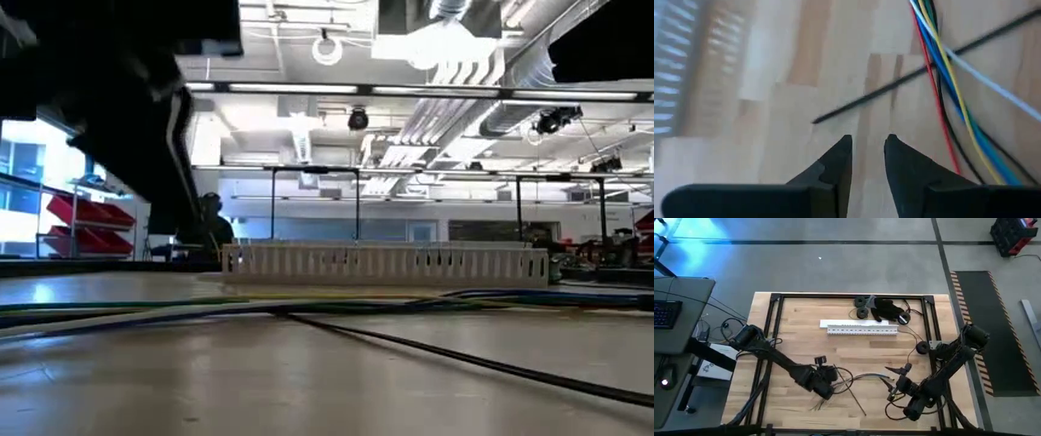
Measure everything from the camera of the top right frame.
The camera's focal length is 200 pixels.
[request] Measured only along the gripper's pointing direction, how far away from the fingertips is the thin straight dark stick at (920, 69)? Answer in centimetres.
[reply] 5.5cm or so.
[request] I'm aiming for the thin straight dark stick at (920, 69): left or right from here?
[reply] I'd say right.
